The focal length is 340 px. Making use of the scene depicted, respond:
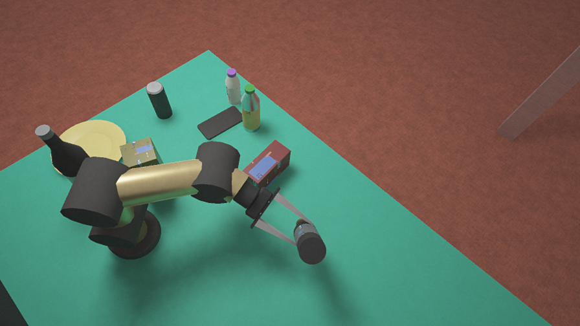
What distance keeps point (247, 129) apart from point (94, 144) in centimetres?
49.0

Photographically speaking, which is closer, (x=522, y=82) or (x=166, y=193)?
(x=166, y=193)

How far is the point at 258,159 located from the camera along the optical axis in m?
0.993

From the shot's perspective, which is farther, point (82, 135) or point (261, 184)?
point (82, 135)

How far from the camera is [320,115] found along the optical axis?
2.067 metres

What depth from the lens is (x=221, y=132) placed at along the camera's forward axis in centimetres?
113.0

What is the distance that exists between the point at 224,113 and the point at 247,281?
0.570m

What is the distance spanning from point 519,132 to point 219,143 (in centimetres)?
193.1

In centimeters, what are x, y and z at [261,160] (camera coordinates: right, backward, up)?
(-8.3, -99.2, 0.9)

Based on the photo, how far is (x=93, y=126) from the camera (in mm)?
1105

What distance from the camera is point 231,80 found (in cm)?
110.6

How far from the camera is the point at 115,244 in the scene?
830 millimetres

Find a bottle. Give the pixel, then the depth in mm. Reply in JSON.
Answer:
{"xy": [233, 87], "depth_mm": 1125}

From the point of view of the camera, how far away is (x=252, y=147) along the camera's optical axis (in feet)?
3.665

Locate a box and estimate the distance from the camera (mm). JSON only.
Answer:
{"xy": [268, 165], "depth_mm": 985}

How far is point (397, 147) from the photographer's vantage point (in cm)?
198.3

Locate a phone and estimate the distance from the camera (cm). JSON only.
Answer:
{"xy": [220, 123], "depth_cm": 114.8}

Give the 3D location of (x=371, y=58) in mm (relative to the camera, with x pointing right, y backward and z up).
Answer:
(572, -2355, 730)

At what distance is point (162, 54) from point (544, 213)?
247.5 centimetres

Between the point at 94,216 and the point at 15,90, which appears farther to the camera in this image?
the point at 15,90
